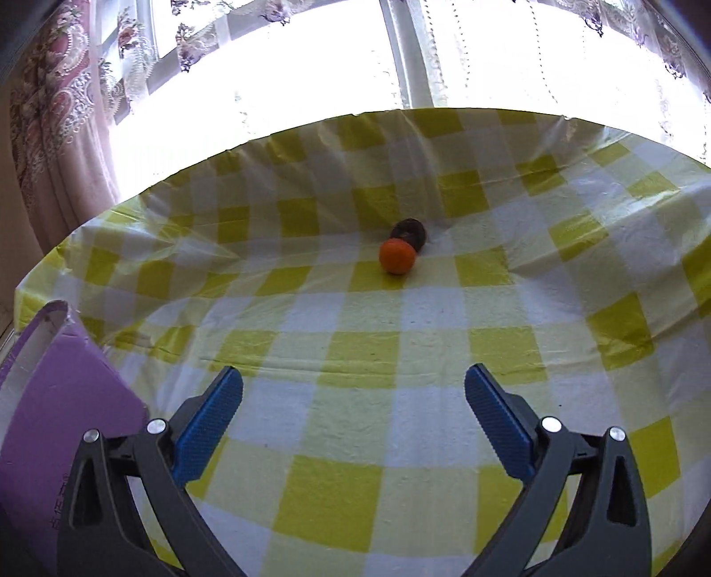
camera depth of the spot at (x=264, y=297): 0.302 m
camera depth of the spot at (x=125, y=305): 0.307 m
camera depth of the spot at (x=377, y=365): 0.198 m
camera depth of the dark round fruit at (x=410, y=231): 0.307 m
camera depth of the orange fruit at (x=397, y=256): 0.269 m
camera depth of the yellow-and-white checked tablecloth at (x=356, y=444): 0.151 m
